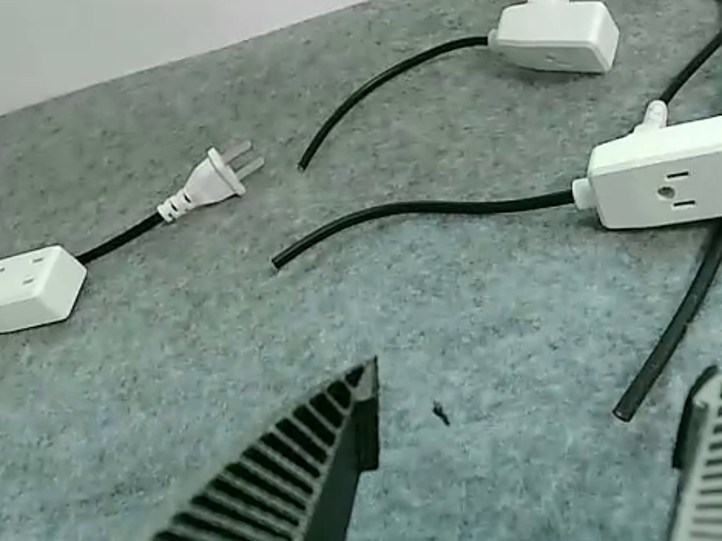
### closer one? the surface at x=404, y=228 / the surface at x=664, y=356
the surface at x=664, y=356

### Quick one: the surface at x=354, y=65 nearer the lens than the surface at x=90, y=324? Answer yes or no.
no

### Which has the larger depth value, the surface at x=417, y=147 or the surface at x=235, y=90?
the surface at x=235, y=90

### i need the depth for the surface at x=222, y=198
39.2 centimeters

### what is distance between the surface at x=354, y=65 and the surface at x=235, y=90
8.3 centimeters

